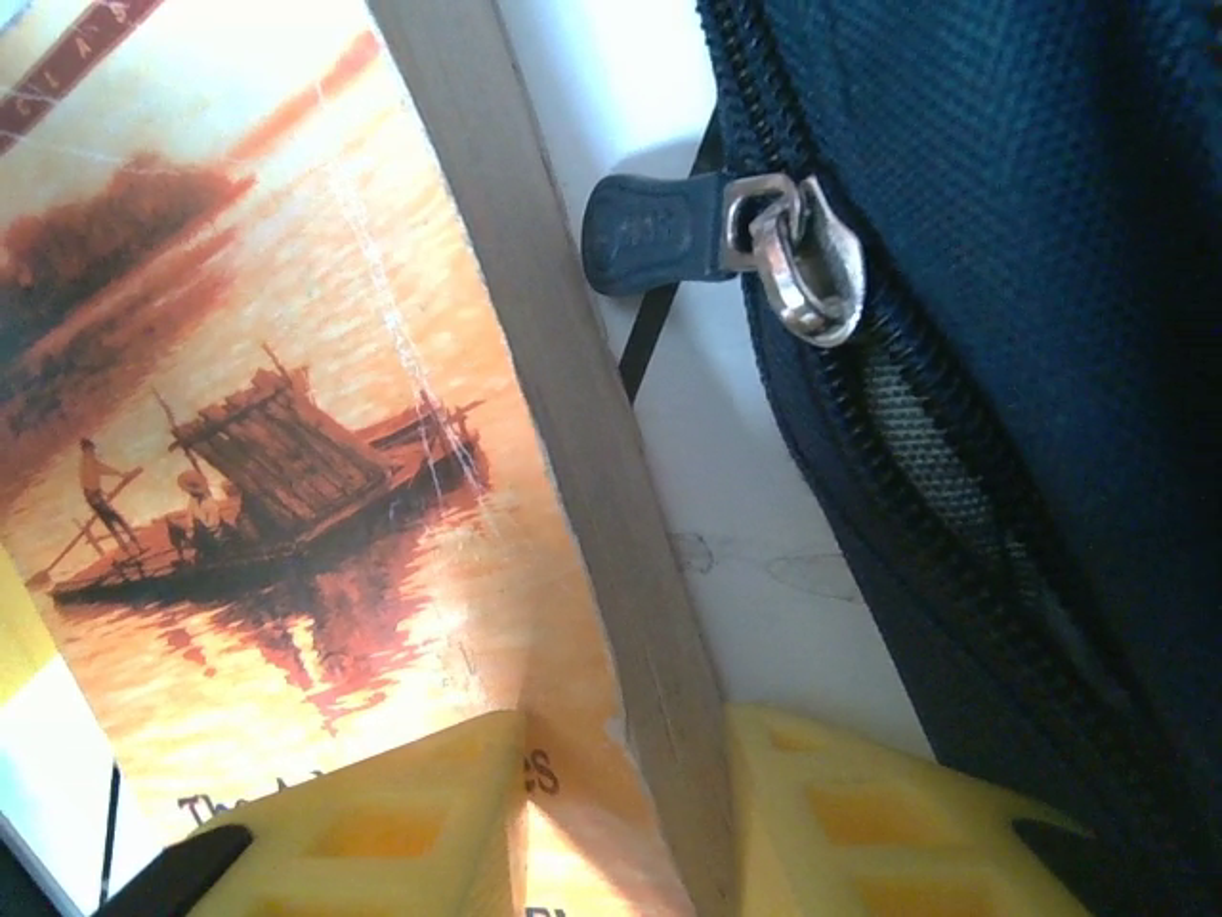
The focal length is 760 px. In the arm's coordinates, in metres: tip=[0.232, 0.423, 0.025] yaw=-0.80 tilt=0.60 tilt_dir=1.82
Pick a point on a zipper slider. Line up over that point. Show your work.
Zipper slider: at (707, 228)
Going straight down, the gripper lands at: (627, 745)
Offset right in the picture ≈ 0.010 m
Offset up in the picture ≈ 0.060 m
Picture right, in the arm's axes = (cos(yaw), sin(yaw)) = (cos(-0.80), sin(-0.80)) = (0.697, -0.717)
Picture up, in the arm's axes = (-sin(yaw), cos(yaw)) = (0.717, 0.697)
Move = offset right × picture right + offset up × picture up = 0.010 × (0.697, -0.717) + 0.060 × (0.717, 0.697) = (0.050, 0.035) m
Target = tip + move = (0.232, 0.423) + (0.050, 0.035) = (0.282, 0.458) m
Length of the move = √(0.050² + 0.035²) = 0.061 m
Already lined up (within 0.02 m)? 0.061 ≥ 0.02, so no
